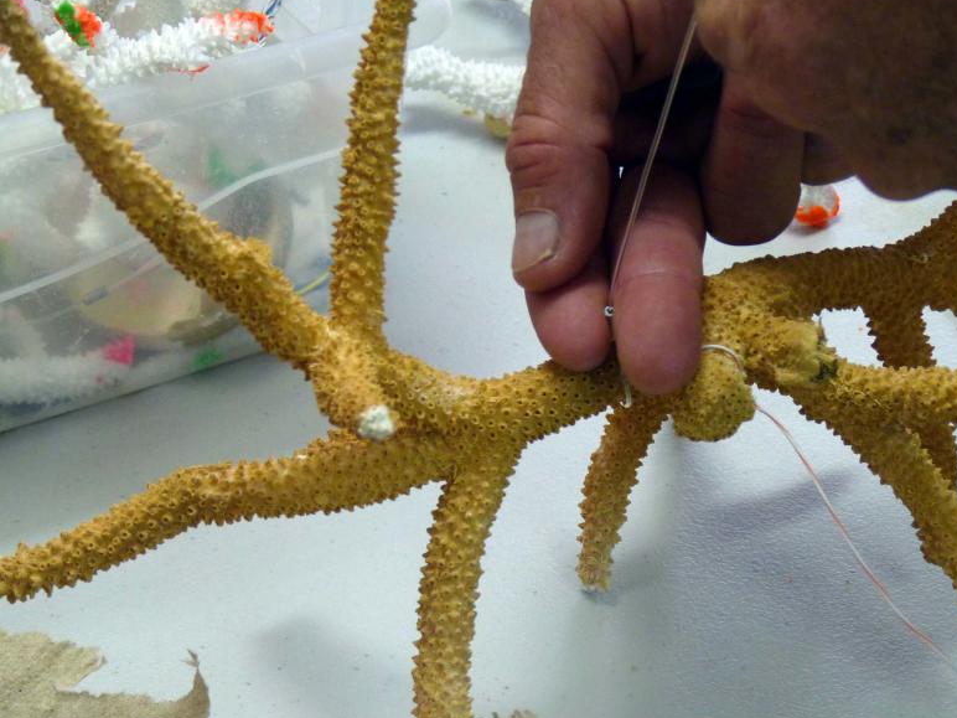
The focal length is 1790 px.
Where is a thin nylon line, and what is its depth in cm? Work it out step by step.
Pixel: (652, 156)
Endpoints: (608, 315), (692, 17)
Span in the image = √((692 − 608)² + (315 − 17)²) = 310 px
Physical span ≈ 7.5 cm
Depth = focal length × physical span ÷ span in the image = 1790 × 7.5 ÷ 310 = 43.3 cm
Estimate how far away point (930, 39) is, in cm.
31.1
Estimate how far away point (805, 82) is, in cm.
32.8
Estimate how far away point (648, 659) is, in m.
0.48
